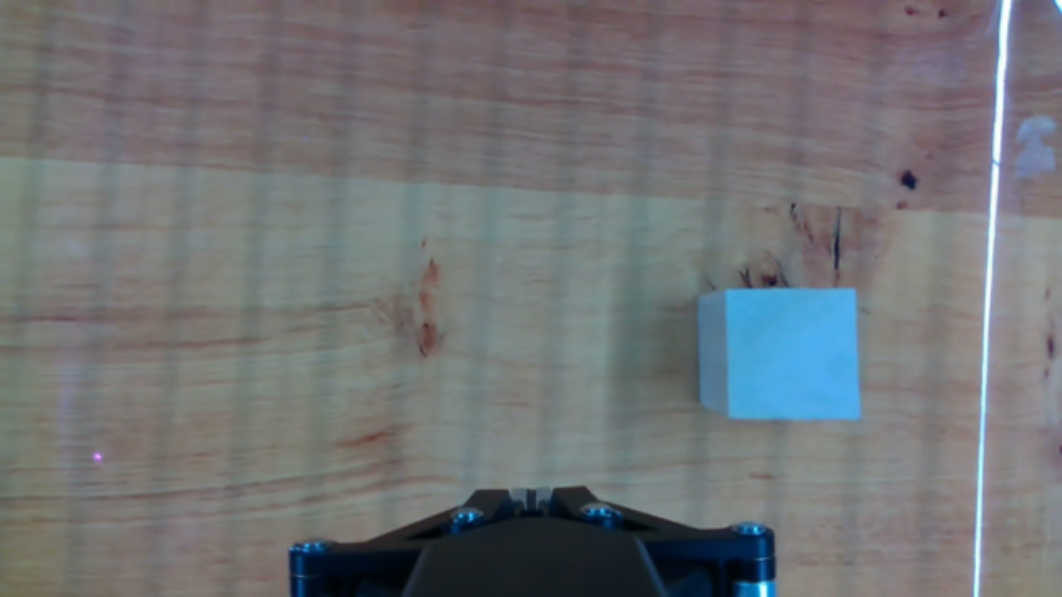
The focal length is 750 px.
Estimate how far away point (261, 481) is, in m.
0.394
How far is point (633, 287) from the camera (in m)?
0.400
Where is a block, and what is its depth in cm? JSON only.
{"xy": [775, 332], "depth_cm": 33.8}
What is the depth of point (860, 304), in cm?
40.0
